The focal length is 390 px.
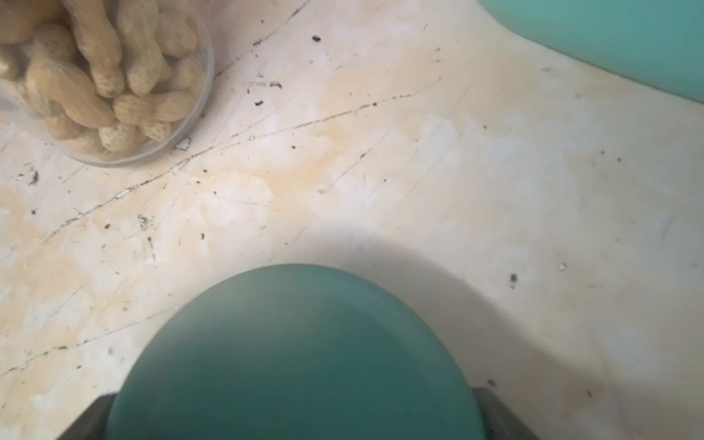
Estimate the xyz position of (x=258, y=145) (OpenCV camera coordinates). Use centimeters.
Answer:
(-3.9, -2.9, 15.6)

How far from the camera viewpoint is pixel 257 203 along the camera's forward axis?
148mm

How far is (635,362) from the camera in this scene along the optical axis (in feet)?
0.411

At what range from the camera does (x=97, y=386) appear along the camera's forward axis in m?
0.133

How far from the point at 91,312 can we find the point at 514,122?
17.5 centimetres

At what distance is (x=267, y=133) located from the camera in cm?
15.7

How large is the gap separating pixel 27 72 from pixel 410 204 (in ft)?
0.420

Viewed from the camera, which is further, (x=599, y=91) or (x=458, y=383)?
(x=599, y=91)

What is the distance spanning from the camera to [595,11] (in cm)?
13.3

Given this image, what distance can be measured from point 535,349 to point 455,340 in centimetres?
2.2

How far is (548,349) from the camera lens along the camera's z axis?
0.419 ft

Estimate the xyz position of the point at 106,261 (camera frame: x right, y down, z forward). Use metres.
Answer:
(-0.102, 0.016, 0.147)

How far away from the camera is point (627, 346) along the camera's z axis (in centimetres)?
12.7

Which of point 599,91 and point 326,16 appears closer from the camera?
point 599,91

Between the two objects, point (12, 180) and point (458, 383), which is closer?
point (458, 383)

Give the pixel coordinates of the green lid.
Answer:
[294, 423]

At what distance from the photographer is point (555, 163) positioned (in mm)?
144

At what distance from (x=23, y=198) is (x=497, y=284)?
20.4cm
